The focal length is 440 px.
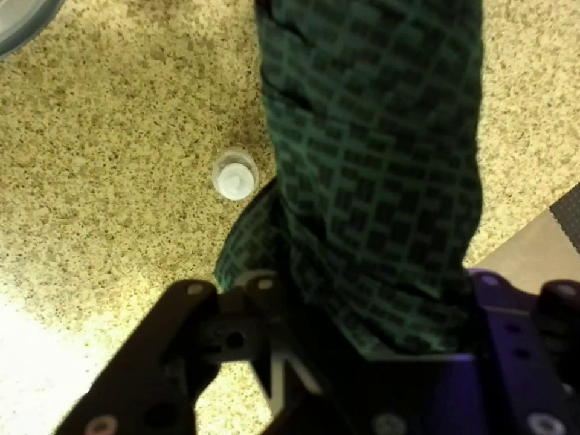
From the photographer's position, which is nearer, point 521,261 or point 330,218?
point 330,218

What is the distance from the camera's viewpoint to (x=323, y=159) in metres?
0.108

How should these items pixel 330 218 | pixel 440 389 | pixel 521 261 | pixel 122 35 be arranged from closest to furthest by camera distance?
pixel 440 389, pixel 330 218, pixel 122 35, pixel 521 261

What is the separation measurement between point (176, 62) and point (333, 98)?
303mm

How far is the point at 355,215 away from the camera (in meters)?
0.109

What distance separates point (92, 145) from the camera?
1.225 ft

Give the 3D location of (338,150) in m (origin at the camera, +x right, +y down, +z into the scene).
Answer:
(0.011, -0.016, 0.106)

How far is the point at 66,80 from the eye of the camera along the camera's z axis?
14.18 inches

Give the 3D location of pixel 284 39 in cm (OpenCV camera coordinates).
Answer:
(-0.1, -4.4, 10.9)

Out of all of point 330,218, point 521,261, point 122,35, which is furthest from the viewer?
point 521,261

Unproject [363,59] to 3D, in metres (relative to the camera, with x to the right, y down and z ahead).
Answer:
(0.016, -0.035, 0.099)

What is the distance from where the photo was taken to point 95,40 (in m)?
0.357

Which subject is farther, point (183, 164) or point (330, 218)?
point (183, 164)

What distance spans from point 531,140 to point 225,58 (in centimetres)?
29.4

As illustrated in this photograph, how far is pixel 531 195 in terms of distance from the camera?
43.6 centimetres

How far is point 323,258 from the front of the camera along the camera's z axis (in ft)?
0.382

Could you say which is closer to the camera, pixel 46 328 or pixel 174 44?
pixel 174 44

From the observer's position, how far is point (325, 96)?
0.105 meters

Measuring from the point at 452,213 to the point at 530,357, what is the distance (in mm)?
35

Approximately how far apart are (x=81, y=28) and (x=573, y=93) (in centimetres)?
43.8

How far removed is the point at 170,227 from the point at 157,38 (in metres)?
0.160

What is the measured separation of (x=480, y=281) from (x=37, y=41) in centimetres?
37.5

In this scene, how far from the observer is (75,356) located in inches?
16.15
